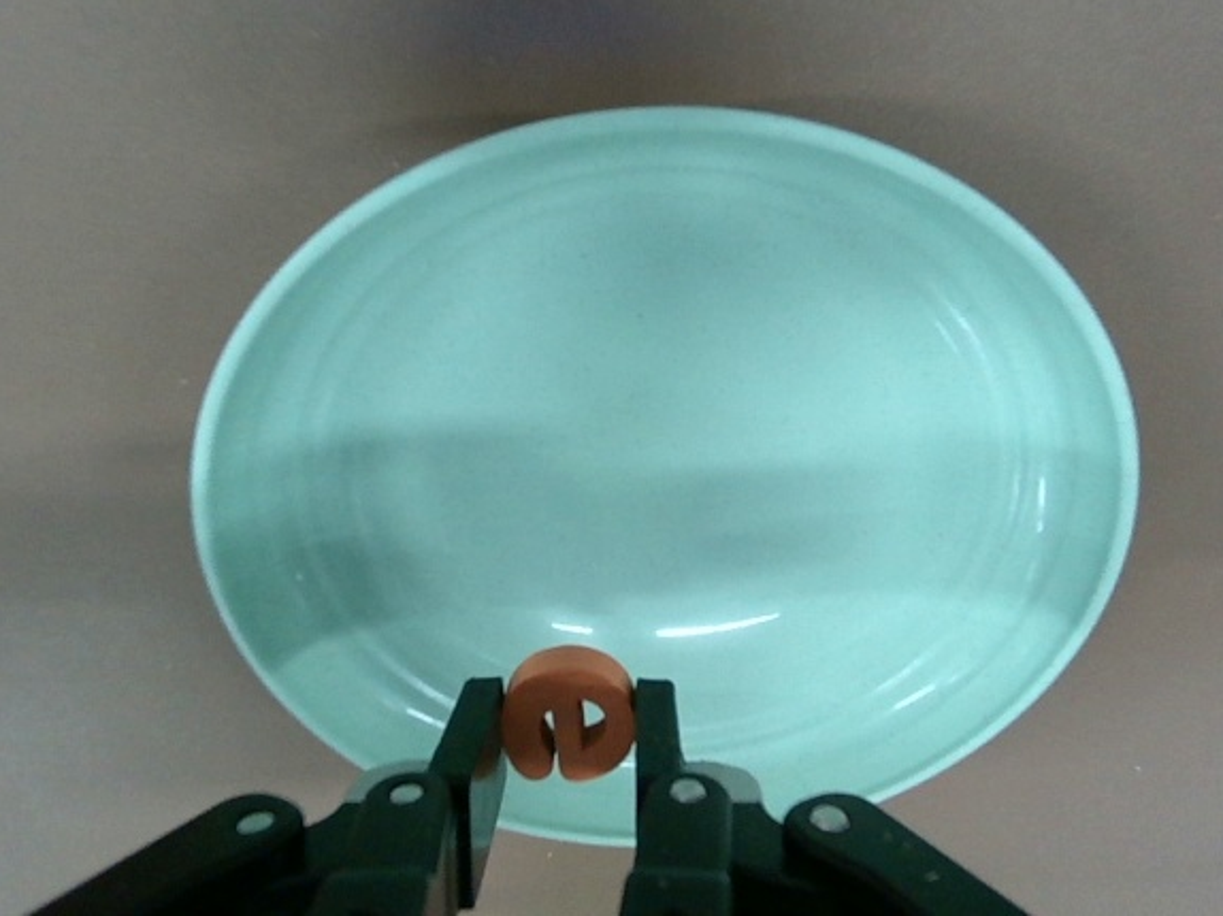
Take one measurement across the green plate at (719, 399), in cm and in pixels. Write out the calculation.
Physical size ≈ 18.6 cm
Edge pixels: (207, 397), (1134, 505)
Apparent size = sqrt((1134 - 207)^2 + (505 - 397)^2) = 933 px
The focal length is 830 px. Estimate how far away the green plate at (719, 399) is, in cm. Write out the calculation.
Depth = focal length * physical size / apparent size = 830 * 18.6 / 933 = 16.5 cm
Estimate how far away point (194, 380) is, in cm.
18.2
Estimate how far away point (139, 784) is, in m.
0.253
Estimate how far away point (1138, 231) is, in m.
0.166
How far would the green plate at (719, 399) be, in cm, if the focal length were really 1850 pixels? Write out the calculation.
Depth = focal length * physical size / apparent size = 1850 * 18.6 / 933 = 36.9 cm
